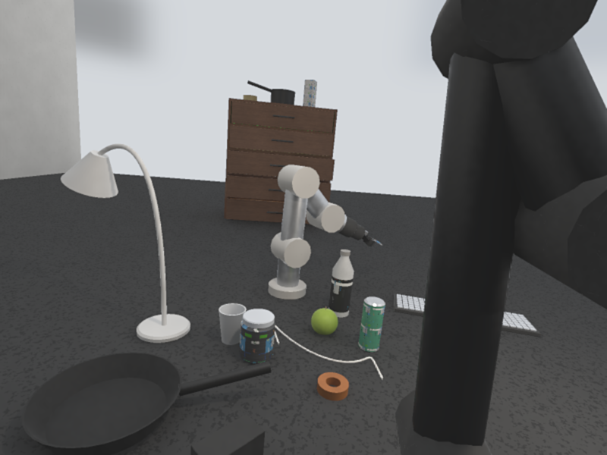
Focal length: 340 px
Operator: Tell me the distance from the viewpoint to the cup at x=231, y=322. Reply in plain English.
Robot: Depth: 83.5cm.
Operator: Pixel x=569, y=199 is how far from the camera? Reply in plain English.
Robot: It's 27.3cm away.
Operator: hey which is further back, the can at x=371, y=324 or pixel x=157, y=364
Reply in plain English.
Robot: The can at x=371, y=324 is further.
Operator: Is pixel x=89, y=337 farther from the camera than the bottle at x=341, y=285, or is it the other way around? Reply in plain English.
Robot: The bottle at x=341, y=285 is farther.
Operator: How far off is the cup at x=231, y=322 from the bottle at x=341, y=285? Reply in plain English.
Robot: That's roughly 36.0cm.
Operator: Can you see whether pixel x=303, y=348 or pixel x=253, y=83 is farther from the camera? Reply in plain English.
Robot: Pixel x=253, y=83, it's more distant.
